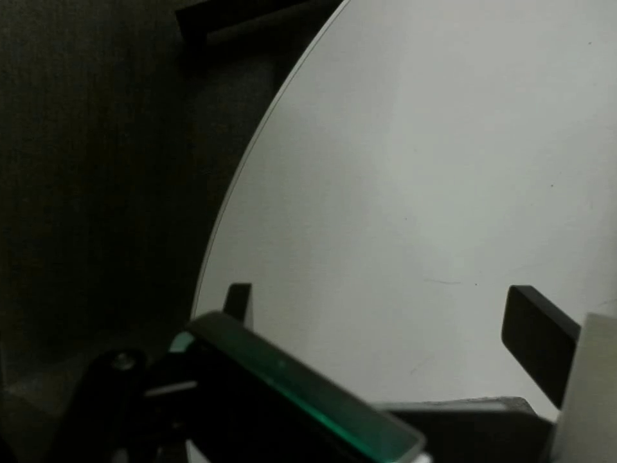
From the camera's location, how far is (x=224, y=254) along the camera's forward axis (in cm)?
32.9

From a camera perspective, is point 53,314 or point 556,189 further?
point 53,314

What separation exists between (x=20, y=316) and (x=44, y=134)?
46.0 centimetres

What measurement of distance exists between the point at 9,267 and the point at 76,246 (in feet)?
0.559

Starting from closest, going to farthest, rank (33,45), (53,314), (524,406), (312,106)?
(312,106) → (524,406) → (33,45) → (53,314)

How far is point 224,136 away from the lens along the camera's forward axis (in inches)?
42.06

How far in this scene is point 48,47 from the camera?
0.982 m

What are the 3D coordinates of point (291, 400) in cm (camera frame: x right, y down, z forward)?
(-0.3, 3.1, 8.6)

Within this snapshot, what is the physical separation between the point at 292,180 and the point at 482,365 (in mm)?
202

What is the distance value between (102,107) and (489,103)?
93.6 centimetres

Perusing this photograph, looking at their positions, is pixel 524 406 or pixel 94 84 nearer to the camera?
pixel 524 406

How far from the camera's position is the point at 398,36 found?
0.298 metres

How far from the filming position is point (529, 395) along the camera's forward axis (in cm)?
37.2

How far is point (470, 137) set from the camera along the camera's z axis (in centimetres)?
31.7

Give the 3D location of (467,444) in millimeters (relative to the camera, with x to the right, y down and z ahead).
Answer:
(29, 39, 86)

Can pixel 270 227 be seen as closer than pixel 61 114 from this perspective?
Yes

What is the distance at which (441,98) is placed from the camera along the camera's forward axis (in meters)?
0.309

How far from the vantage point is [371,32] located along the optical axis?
0.972 feet

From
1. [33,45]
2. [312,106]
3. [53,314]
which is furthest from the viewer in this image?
[53,314]

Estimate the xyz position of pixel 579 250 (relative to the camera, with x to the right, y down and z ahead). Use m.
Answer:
(0.192, 0.013, 0.342)

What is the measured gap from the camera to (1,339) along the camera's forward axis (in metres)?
1.157

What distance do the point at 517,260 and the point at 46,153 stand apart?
103.8 cm

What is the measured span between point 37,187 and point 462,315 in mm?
1036
